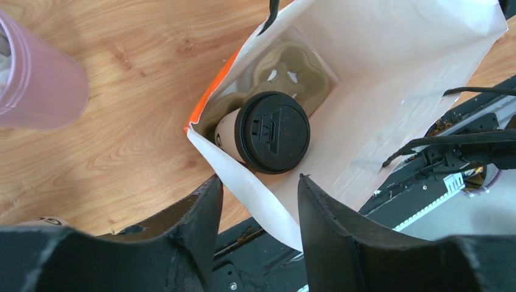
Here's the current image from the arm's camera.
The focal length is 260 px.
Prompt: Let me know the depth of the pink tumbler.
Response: 9.7 inches

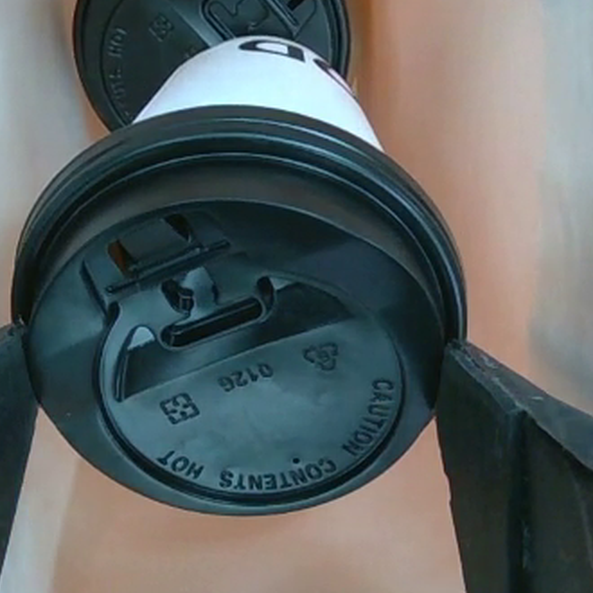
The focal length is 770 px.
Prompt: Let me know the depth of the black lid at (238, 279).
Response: 5.1 inches

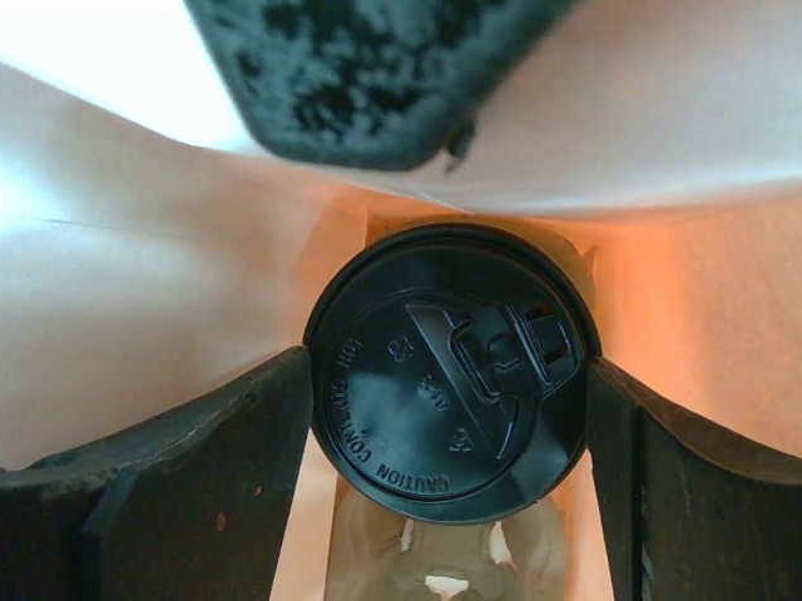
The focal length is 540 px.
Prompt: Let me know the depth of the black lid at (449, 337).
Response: 5.6 inches

